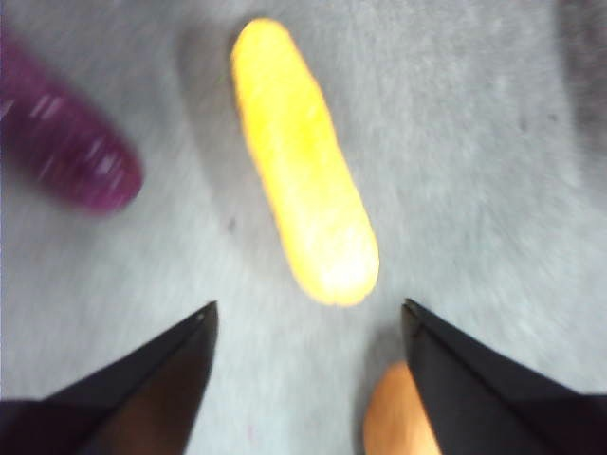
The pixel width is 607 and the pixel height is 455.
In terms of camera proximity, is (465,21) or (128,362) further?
(465,21)

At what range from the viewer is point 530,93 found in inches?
10.81

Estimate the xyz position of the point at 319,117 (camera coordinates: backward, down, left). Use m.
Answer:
(-0.198, -0.051, -0.004)

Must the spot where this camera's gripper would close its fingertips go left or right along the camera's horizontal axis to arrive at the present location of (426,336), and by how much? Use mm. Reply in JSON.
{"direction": "right", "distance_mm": 30}

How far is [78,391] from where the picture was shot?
0.268 ft

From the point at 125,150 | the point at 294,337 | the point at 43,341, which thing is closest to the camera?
the point at 125,150

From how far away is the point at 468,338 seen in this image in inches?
4.09

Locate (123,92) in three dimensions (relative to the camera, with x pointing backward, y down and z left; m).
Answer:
(-0.204, -0.064, 0.088)

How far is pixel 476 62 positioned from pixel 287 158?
0.15m

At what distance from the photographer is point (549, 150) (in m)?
0.28

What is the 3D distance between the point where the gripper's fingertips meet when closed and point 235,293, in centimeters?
10.2

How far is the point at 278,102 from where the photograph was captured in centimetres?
19.3

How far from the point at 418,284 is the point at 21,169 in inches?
8.22

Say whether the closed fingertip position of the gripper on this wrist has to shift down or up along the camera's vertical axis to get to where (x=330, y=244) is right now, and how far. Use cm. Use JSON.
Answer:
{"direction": "up", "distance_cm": 1.9}

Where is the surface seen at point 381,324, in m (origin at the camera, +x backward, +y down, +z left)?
(-0.254, 0.057, -0.042)

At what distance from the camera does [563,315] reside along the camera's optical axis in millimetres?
295

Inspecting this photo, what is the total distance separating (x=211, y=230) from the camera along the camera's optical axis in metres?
0.22

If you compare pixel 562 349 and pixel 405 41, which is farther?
pixel 562 349

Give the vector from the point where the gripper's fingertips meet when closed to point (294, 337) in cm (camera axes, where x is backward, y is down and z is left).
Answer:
(-10.6, 3.4, 0.9)

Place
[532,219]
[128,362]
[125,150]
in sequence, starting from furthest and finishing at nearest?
1. [532,219]
2. [125,150]
3. [128,362]

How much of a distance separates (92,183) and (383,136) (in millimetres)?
152

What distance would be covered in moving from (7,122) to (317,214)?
12.7cm

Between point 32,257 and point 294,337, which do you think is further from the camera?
point 294,337

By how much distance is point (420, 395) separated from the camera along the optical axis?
118 millimetres

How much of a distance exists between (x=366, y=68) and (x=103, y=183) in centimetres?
15.0

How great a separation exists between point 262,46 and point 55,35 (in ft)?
0.31

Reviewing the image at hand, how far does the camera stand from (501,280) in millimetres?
277
